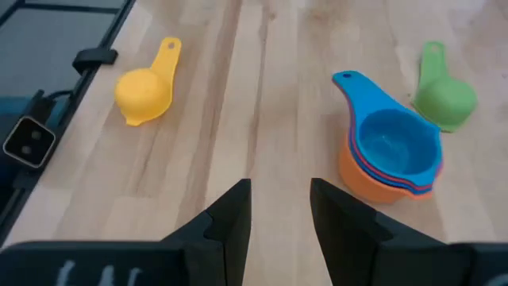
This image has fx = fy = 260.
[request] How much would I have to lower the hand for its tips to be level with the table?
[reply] 15 cm.
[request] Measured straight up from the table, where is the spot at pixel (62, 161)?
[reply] 0 cm.
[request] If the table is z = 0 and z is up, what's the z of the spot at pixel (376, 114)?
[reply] 5 cm.
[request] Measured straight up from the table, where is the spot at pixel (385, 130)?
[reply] 3 cm.
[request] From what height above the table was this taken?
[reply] 25 cm.
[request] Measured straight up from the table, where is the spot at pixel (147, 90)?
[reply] 3 cm.
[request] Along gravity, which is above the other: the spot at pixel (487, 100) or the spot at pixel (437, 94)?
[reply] The spot at pixel (437, 94).
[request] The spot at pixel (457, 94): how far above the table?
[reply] 3 cm.
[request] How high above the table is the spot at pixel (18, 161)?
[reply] 3 cm.
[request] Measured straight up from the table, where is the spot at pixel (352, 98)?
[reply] 6 cm.
